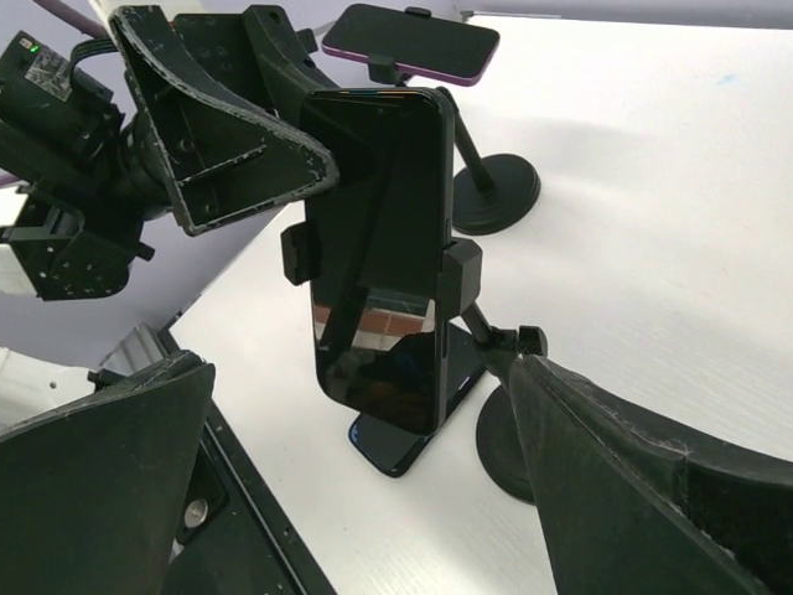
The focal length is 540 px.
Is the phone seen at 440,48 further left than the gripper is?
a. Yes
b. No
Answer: b
